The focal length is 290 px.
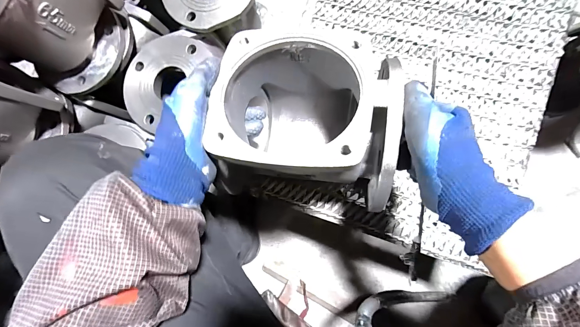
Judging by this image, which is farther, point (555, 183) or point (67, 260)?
point (555, 183)

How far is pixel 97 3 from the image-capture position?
0.45 m

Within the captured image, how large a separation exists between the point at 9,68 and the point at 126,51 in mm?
184

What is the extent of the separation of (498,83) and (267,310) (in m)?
0.47

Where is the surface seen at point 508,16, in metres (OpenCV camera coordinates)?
(0.331, -0.223, 0.435)

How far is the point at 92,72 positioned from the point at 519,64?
0.70m

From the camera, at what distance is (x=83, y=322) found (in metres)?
0.21

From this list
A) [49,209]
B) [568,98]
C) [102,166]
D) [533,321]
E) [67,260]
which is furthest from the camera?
[568,98]

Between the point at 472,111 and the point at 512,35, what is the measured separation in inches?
5.02

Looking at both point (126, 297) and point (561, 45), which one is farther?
point (561, 45)

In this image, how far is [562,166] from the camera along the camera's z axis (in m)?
0.59

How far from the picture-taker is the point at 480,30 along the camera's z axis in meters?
0.44

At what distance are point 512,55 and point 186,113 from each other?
1.552ft

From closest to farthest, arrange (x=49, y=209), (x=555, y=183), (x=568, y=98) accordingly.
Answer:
(x=49, y=209) < (x=568, y=98) < (x=555, y=183)

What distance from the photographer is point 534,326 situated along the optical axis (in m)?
0.18

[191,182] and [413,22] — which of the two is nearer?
[191,182]

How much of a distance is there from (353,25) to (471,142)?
322 mm

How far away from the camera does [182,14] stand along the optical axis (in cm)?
51.2

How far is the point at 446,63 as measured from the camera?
44.3 cm

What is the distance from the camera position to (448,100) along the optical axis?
43.7 centimetres

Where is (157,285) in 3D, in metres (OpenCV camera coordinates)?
(-0.113, 0.104, 0.244)

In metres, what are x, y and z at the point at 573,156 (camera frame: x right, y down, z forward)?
(0.577, -0.014, 0.584)

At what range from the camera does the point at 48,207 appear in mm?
241
